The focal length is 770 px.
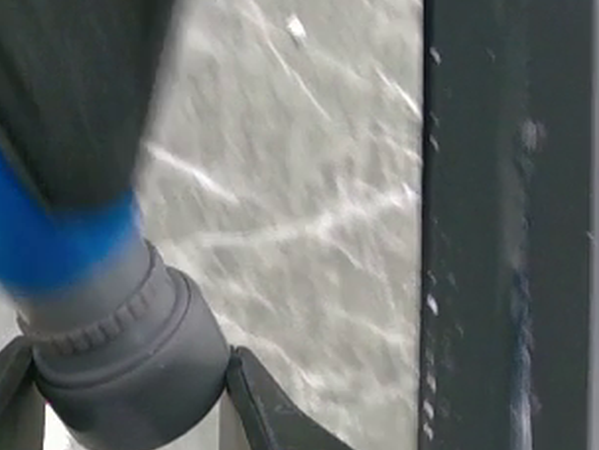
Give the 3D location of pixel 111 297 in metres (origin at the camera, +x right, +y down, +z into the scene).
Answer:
(-0.028, 0.011, 0.113)

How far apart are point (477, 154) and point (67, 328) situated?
0.325 meters

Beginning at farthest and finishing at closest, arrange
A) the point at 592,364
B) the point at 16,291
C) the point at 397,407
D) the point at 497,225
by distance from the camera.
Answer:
the point at 592,364 > the point at 497,225 > the point at 397,407 > the point at 16,291

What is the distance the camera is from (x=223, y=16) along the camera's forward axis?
32.8 centimetres

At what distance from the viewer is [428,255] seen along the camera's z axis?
0.394m

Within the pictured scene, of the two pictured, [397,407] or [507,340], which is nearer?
[397,407]

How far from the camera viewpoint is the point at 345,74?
365 mm

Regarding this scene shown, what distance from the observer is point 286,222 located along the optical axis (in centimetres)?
34.6

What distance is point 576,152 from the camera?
0.452 meters

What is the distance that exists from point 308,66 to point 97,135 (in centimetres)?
26.7

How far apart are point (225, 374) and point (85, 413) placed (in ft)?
0.081

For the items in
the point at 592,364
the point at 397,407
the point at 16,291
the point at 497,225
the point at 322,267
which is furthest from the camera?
the point at 592,364

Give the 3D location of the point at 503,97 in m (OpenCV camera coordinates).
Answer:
(0.102, -0.064, 0.421)

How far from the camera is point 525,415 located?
428 mm

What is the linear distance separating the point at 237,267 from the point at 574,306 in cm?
21.5

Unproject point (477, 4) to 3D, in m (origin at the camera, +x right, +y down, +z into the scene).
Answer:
(0.087, -0.109, 0.411)

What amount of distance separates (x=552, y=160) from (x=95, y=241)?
1.218 ft

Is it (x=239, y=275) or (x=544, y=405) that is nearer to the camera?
(x=239, y=275)

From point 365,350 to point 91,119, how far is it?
29.2cm

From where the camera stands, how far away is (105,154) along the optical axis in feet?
0.317

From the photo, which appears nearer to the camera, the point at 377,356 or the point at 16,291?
the point at 16,291

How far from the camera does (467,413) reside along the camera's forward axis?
1.337 ft

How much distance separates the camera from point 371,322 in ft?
1.226
